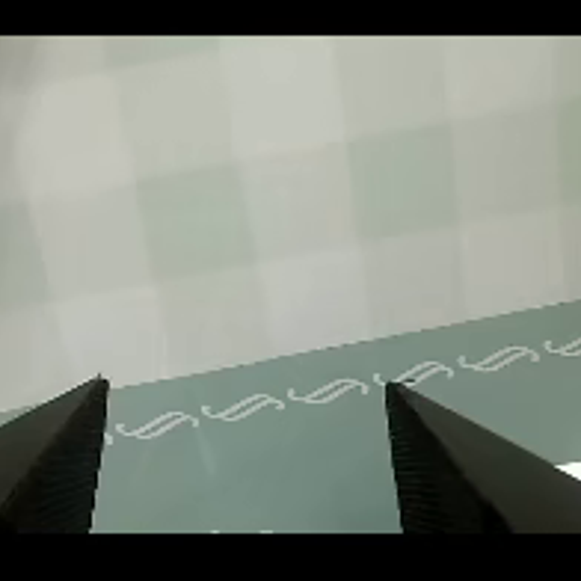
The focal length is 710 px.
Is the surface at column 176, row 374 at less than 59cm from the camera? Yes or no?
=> yes
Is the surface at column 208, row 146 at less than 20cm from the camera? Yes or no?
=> no
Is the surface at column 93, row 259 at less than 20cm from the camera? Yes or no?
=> no
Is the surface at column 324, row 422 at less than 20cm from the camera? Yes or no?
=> no
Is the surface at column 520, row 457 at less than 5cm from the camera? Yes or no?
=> no
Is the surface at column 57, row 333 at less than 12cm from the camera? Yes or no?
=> no
